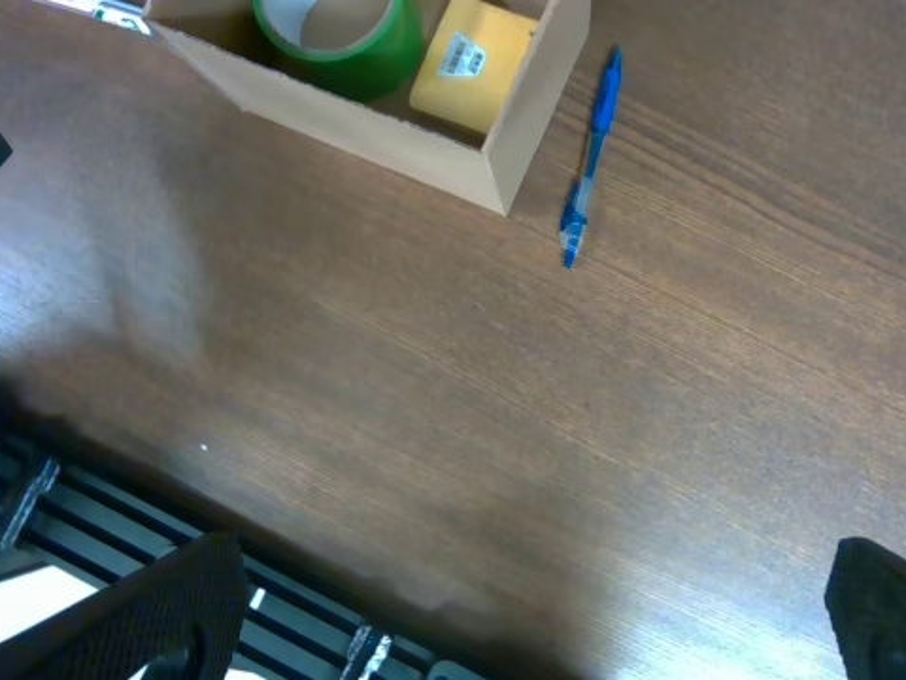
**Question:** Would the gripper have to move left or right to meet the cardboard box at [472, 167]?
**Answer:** left

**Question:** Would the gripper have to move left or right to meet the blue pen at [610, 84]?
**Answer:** right

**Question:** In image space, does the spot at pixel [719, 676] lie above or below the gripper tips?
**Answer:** below

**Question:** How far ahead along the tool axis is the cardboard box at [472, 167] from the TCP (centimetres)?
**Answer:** 24.9

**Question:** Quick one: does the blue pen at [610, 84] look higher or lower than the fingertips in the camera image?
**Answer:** higher

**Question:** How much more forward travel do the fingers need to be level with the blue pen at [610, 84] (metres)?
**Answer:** 0.348

